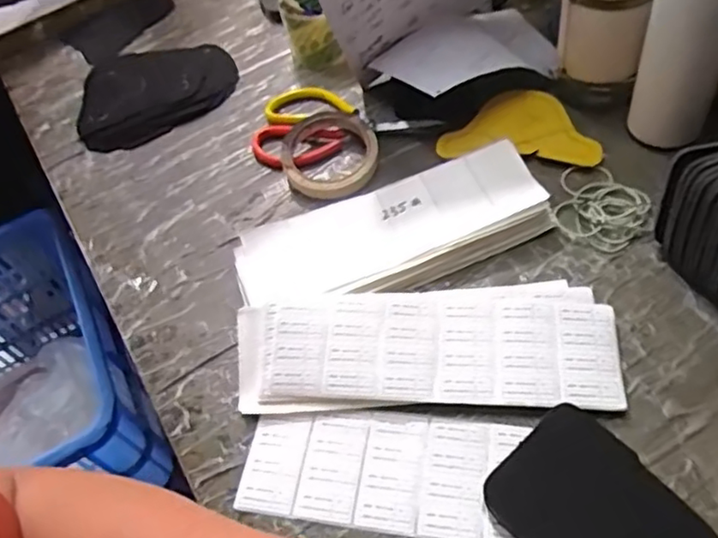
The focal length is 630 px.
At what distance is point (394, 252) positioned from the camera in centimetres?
52.5

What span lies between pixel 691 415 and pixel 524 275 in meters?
0.158

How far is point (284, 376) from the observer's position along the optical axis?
47.9 centimetres

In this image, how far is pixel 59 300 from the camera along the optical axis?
3.381 feet

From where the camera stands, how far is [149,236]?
0.612 meters

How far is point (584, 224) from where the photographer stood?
54.5cm

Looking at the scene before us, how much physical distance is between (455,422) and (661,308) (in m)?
0.182

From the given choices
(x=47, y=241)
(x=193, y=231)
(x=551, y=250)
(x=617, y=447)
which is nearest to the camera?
(x=617, y=447)

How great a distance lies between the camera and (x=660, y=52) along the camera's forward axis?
52.9cm

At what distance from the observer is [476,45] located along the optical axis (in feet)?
2.055

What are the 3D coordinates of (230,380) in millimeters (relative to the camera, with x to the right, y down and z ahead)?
(-102, 89, 503)

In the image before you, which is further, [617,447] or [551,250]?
[551,250]

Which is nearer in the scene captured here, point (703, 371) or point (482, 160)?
point (703, 371)

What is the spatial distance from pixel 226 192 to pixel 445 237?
239 mm

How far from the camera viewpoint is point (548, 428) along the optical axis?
419 millimetres

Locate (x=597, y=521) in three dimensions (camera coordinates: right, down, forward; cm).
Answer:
(14.9, 15.8, 39.6)

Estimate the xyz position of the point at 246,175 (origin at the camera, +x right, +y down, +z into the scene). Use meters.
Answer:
(-0.114, -0.095, 0.642)

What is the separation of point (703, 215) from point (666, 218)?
0.120 feet

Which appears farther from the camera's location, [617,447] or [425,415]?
[425,415]

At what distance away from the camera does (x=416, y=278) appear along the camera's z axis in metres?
0.525

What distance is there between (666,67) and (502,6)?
238 millimetres

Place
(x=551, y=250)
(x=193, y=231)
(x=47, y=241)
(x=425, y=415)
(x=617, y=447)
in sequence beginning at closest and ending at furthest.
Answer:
(x=617, y=447) < (x=425, y=415) < (x=551, y=250) < (x=193, y=231) < (x=47, y=241)

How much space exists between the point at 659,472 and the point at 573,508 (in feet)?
0.211
